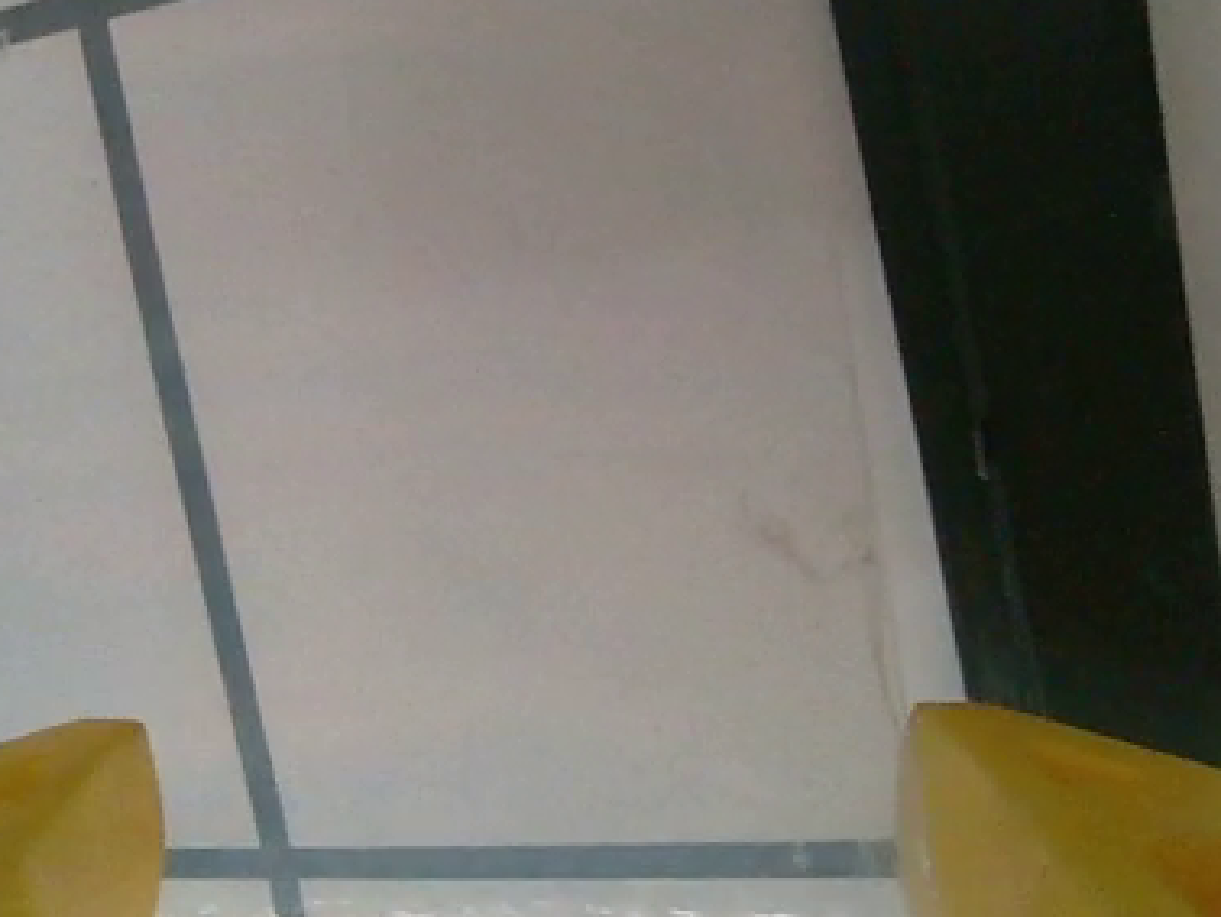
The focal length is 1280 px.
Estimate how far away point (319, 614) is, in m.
0.14
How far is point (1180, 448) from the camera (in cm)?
11.0
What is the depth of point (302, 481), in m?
0.14
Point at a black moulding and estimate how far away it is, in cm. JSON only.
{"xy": [1015, 166], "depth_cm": 11.1}
